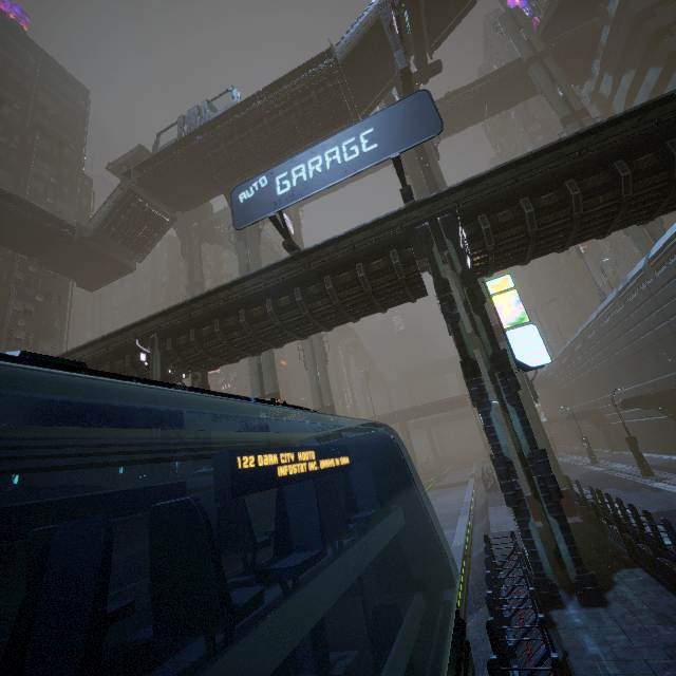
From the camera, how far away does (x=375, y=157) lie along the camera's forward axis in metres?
10.8

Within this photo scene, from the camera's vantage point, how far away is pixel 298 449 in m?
2.60

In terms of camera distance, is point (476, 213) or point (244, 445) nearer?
point (476, 213)

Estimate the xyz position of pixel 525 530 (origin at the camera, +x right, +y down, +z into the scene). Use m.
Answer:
(5.05, 5.20, 9.11)

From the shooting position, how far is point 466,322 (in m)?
20.4

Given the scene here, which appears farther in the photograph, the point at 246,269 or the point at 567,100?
the point at 567,100

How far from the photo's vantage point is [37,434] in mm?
21516

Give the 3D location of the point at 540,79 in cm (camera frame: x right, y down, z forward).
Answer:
(2070, -2643, 3459)

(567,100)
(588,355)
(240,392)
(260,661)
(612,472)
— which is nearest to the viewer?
(260,661)

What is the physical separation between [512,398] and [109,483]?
27.9m

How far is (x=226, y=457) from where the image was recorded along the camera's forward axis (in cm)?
188

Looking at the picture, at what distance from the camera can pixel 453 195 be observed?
1159 centimetres

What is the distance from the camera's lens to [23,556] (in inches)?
757

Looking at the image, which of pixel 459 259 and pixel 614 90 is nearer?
pixel 459 259

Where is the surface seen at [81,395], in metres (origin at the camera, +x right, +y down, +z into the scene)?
(-1.58, 0.36, 2.09)

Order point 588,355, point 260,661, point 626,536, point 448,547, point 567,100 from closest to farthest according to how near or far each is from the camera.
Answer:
point 260,661 → point 626,536 → point 448,547 → point 567,100 → point 588,355

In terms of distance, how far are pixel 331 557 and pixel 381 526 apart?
1383 millimetres

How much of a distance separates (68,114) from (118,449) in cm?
4706

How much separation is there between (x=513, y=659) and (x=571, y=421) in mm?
53899

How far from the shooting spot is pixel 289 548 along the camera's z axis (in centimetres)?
317

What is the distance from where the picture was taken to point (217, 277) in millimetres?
70688

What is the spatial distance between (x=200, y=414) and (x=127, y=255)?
117 feet

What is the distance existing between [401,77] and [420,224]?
44.3 ft
